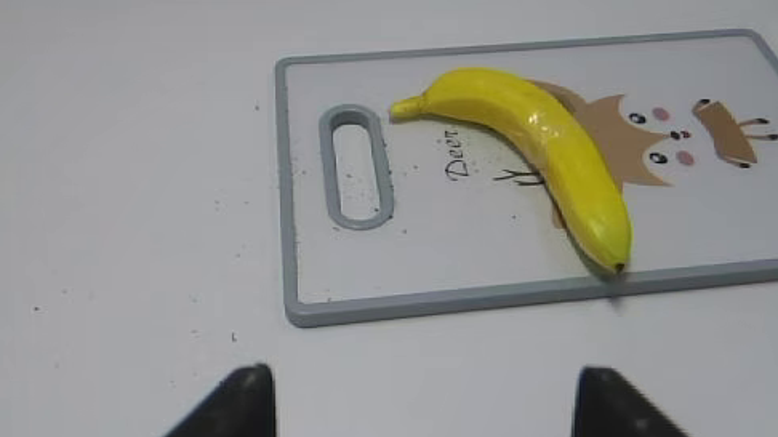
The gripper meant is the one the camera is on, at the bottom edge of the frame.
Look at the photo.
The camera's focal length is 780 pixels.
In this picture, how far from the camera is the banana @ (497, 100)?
49.8 cm.

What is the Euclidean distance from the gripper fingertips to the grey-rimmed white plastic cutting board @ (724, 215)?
40.1 cm.

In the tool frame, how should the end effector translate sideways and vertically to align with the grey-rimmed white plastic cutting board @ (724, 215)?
Right 18.3 cm / down 9.3 cm.

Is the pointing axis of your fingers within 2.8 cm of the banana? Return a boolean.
False

